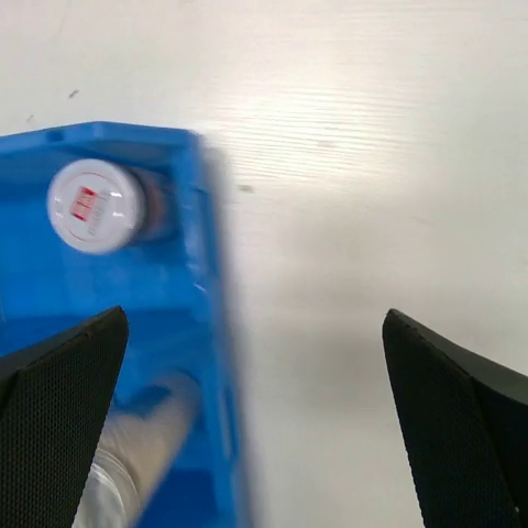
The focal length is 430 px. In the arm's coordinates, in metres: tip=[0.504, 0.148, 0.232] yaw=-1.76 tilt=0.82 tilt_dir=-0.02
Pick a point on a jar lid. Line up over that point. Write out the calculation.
Jar lid: pixel (94, 197)
Going straight down, the gripper lands at: (309, 268)
Error right in the picture ≈ -0.131 m
Error up in the picture ≈ 0.051 m
Picture right, in the arm's axes = (cos(yaw), sin(yaw)) = (cos(-1.76), sin(-1.76)) = (-0.188, -0.982)
Picture up, in the arm's axes = (-sin(yaw), cos(yaw)) = (0.982, -0.188)
Move = error right × picture right + error up × picture up = -0.131 × (-0.188, -0.982) + 0.051 × (0.982, -0.188) = (0.075, 0.119) m
New position = tip + move = (0.504, 0.148) + (0.075, 0.119) = (0.579, 0.267) m
Length of the move = √(0.075² + 0.119²) = 0.141 m
Already lined up (within 0.02 m)? 0.141 ≥ 0.02, so no
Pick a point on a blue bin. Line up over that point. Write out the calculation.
Blue bin: pixel (3, 285)
Going straight down, the gripper lands at: (309, 268)
Error right in the picture ≈ -0.288 m
Error up in the picture ≈ -0.023 m
Picture right, in the arm's axes = (cos(yaw), sin(yaw)) = (cos(-1.76), sin(-1.76)) = (-0.188, -0.982)
Picture up, in the arm's axes = (-sin(yaw), cos(yaw)) = (0.982, -0.188)
Move = error right × picture right + error up × picture up = -0.288 × (-0.188, -0.982) + (-0.023) × (0.982, -0.188) = (0.032, 0.287) m
New position = tip + move = (0.504, 0.148) + (0.032, 0.287) = (0.536, 0.435) m
Length of the move = √(0.032² + 0.287²) = 0.289 m
Already lined up (within 0.02 m)? 0.289 ≥ 0.02, so no
